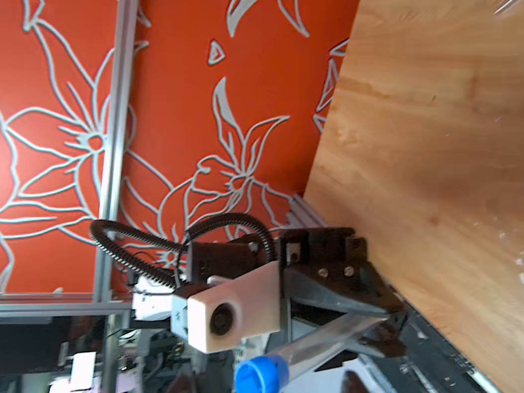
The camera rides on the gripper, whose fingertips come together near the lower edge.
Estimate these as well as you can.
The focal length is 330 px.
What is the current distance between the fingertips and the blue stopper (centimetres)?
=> 3.8
